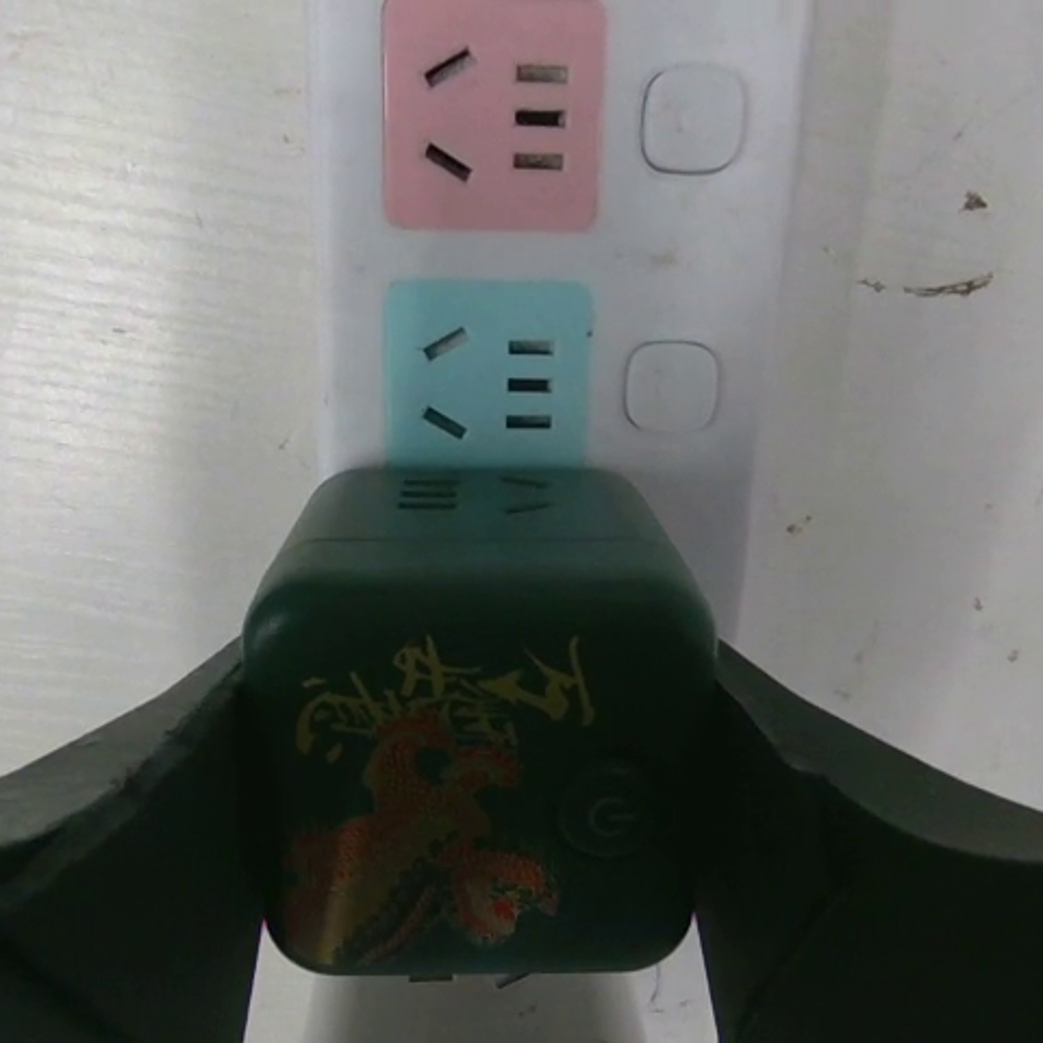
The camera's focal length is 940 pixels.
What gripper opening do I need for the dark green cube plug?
2.1 inches.
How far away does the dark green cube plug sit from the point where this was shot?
4.3 inches.
